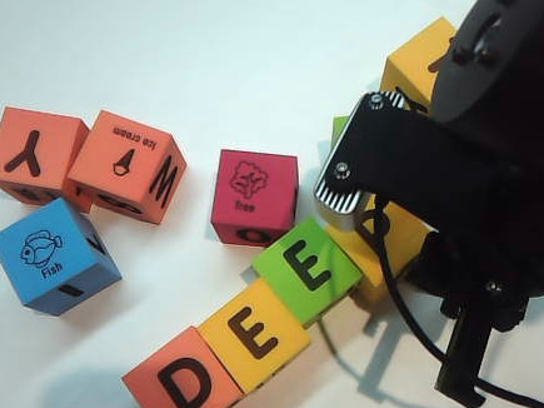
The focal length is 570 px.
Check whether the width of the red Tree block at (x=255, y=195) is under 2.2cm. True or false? False
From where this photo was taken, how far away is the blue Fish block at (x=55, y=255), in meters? 0.349m
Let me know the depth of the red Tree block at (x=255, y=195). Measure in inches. 14.2in
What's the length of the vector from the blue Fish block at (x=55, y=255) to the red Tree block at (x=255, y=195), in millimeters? 128mm
